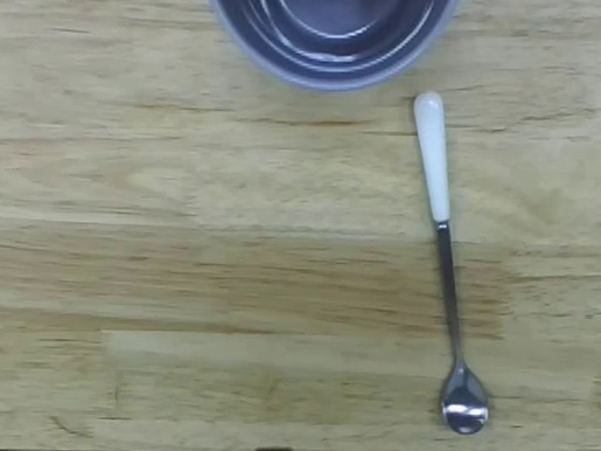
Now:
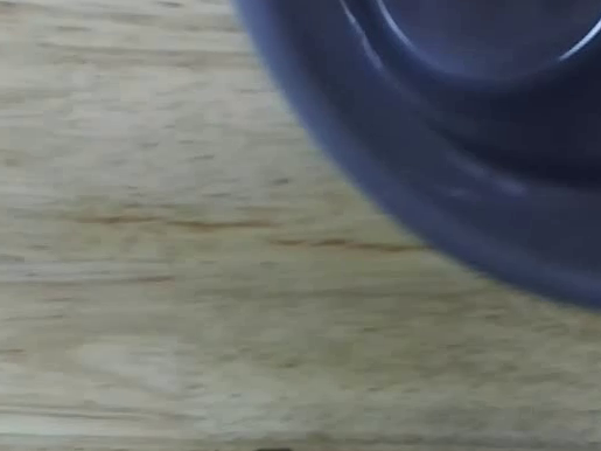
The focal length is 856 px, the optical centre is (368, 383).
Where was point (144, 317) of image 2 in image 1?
[166, 158]
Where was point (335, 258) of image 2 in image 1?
[263, 128]
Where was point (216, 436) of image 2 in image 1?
[202, 226]
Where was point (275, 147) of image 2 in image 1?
[233, 70]
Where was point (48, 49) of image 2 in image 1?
[122, 19]
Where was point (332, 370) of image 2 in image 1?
[262, 190]
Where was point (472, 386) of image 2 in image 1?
[335, 199]
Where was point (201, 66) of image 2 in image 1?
[197, 28]
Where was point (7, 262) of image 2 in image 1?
[97, 127]
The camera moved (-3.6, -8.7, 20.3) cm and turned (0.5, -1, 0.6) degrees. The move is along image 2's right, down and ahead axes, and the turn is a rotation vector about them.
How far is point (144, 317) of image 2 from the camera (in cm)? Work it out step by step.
Same point in image 1: (166, 158)
Lens distortion: small
Without the rotation = (166, 158) rotated by (-0.5, 1, -0.6) degrees = (180, 169)
Shift in y = 169 - 317 = -148 px
Pixels from centre = 169 - 383 = -214 px
Depth = (focal length * move down - pixels from centre * move ahead) / shift = (856 * (-8.7) - (-214) * 20.3) / (-148) = (-7447.2 - (-4344.2)) / (-148) = -3103 / (-148) = 21.0 cm
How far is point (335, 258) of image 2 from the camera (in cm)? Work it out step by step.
Same point in image 1: (263, 128)
Lens distortion: small
Without the rotation = (263, 128) rotated by (-0.5, 1, -0.6) degrees = (276, 138)
Shift in y = 138 - 258 = -120 px
Pixels from centre = 138 - 383 = -245 px
Depth = (focal length * move down - pixels from centre * move ahead) / shift = (856 * (-8.7) - (-245) * 20.3) / (-120) = (-7447.2 - (-4973.5)) / (-120) = -2473.7 / (-120) = 20.6 cm
